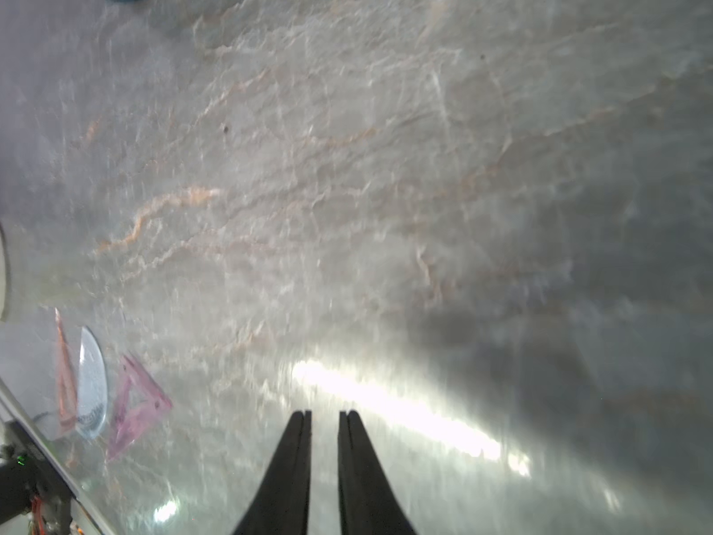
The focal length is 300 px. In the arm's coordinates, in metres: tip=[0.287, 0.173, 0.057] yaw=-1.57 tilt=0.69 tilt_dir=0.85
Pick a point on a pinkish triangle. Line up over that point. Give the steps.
Pinkish triangle: at (133, 420)
Going straight down, the gripper lands at: (382, 375)
Gap right in the image ~ -0.223 m
Gap up in the image ~ -0.084 m
Image right, in the arm's axes = (cos(yaw), sin(yaw)) = (cos(-1.57), sin(-1.57)) = (0.001, -1.000)
Image up, in the arm's axes = (-sin(yaw), cos(yaw)) = (1.000, 0.001)
Move = gap right * image right + gap up * image up = -0.223 * (0.001, -1.000) + (-0.084) * (1.000, 0.001) = (-0.084, 0.223) m
Goal = tip + move = (0.287, 0.173) + (-0.084, 0.223) = (0.203, 0.396) m
Distance to move = sqrt((-0.084)**2 + 0.223**2) = 0.238 m
Lined up already (within 0.02 m)? 0.238 >= 0.02, so no
